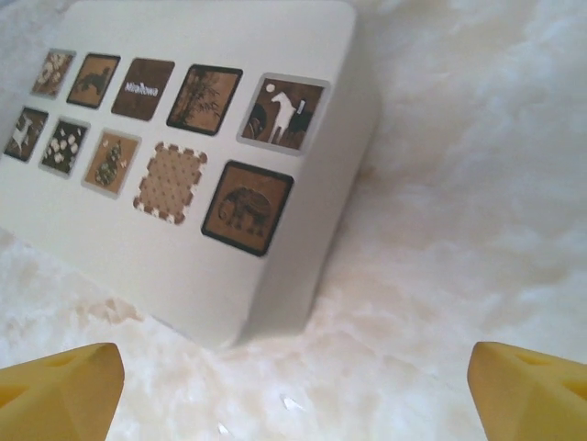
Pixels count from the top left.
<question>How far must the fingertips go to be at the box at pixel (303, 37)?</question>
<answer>153 millimeters from the fingertips.</answer>
